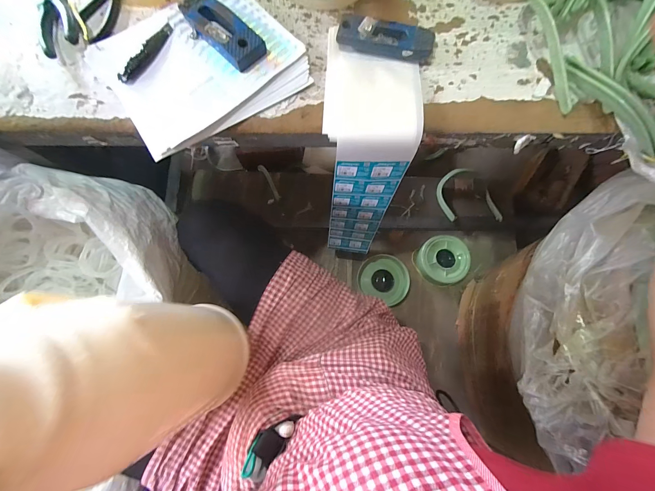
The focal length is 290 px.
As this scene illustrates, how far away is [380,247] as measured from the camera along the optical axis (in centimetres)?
96.6

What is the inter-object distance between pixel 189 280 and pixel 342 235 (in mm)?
383

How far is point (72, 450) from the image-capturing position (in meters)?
0.18

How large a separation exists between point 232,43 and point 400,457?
0.49 m

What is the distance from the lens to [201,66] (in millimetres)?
400

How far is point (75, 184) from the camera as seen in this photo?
0.46 metres

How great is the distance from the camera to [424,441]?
0.747 feet

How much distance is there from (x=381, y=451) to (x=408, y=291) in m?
0.72

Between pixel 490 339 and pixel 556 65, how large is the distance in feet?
1.75

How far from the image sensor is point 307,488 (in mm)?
227

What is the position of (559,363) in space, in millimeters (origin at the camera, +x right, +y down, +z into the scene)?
(312, 159, 387)

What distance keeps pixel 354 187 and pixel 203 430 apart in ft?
1.51

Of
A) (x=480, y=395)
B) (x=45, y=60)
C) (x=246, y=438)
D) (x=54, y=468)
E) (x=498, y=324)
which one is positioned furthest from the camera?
(x=480, y=395)

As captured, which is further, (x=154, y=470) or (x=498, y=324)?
(x=498, y=324)

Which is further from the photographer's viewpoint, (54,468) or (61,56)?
(61,56)

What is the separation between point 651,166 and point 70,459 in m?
0.66

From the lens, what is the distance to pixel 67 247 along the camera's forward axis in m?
0.50

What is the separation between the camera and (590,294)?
39.0 cm

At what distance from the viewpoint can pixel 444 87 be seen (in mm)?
409

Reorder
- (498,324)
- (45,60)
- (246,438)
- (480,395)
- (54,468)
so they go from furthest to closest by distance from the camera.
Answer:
(480,395) > (498,324) > (45,60) > (246,438) > (54,468)

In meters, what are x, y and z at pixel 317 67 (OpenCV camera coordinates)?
(-0.014, -0.258, 0.416)

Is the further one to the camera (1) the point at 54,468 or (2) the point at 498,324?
(2) the point at 498,324

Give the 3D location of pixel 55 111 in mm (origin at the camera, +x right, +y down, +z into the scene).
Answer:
(-374, -184, 395)
